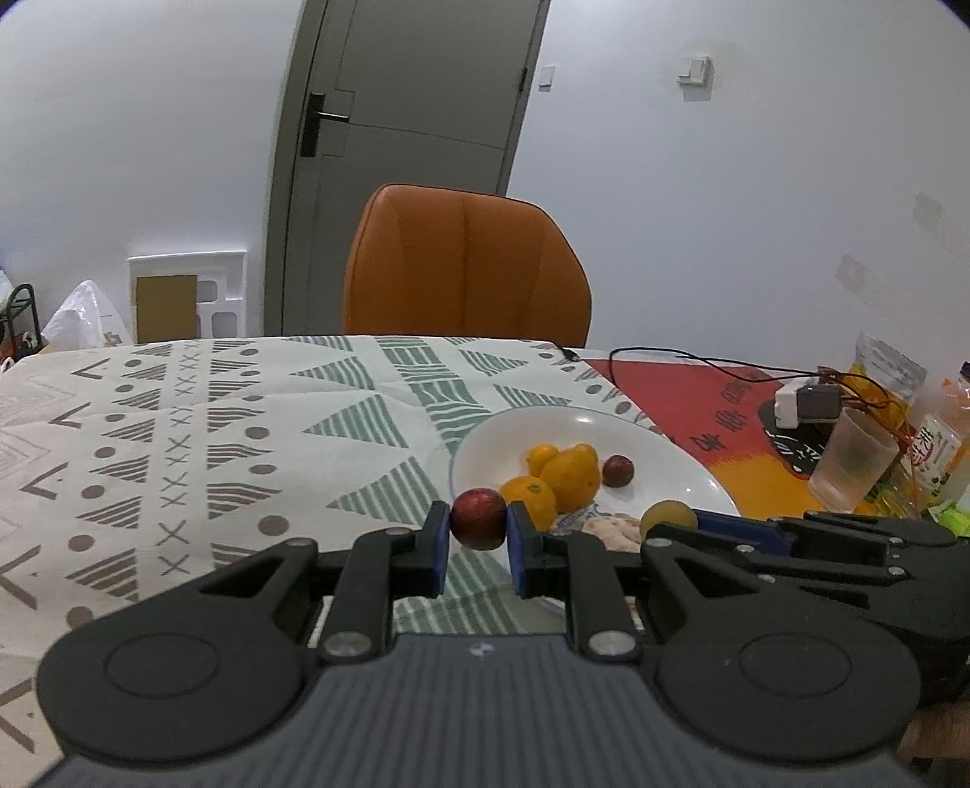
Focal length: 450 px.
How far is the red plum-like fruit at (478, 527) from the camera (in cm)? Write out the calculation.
True span ≈ 2.0 cm
Endpoints: (478, 488), (478, 550)
Apparent span = 550 - 488 = 62 px
Depth = focal length * true span / apparent span = 450 * 2.0 / 62 = 14.5 cm
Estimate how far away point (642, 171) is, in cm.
103.6
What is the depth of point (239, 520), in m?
0.23
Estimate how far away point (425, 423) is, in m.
0.36
